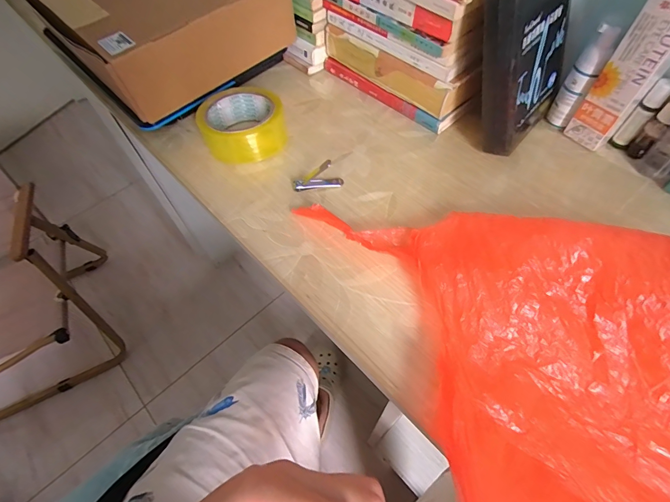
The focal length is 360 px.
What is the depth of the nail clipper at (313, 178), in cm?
41.6
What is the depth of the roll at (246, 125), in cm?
45.9
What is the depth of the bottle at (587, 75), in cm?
42.0
